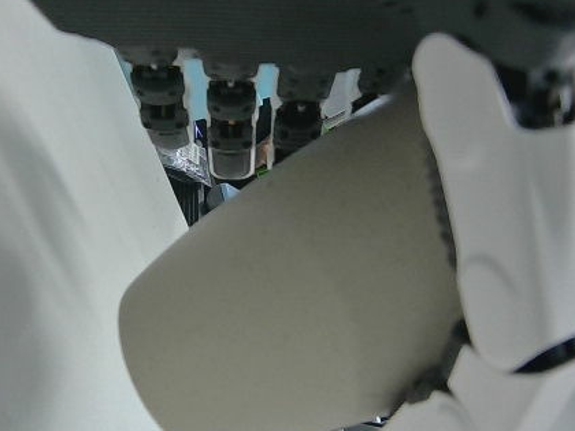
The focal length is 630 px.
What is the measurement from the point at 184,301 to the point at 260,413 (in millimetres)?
29

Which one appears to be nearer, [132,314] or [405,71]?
[405,71]

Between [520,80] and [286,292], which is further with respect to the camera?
[286,292]

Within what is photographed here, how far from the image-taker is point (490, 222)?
8.1 centimetres

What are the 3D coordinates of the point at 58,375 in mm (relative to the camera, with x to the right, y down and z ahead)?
(-82, 57, 220)

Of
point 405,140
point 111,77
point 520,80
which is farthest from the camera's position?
point 111,77

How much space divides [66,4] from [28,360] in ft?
0.501

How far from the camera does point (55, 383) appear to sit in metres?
0.216

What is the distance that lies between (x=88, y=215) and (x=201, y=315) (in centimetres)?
18.3

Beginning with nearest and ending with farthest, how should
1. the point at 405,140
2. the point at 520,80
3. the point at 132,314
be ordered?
the point at 520,80 < the point at 405,140 < the point at 132,314

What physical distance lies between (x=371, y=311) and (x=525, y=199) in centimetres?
4.5

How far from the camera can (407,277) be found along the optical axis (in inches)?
4.44

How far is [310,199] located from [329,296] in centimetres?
1.9

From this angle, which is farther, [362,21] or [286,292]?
[286,292]

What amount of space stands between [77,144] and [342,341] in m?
0.232

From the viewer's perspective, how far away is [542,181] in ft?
0.249

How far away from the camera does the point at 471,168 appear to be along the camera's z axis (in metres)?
0.081

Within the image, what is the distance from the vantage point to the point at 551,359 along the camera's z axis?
0.088 m

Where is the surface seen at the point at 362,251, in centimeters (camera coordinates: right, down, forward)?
(1.3, 0.6, 11.5)

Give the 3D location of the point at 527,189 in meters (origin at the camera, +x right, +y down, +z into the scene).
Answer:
(0.028, -0.003, 0.076)

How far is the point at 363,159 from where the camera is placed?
119 mm

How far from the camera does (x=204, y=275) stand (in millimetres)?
132

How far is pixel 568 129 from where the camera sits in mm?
74
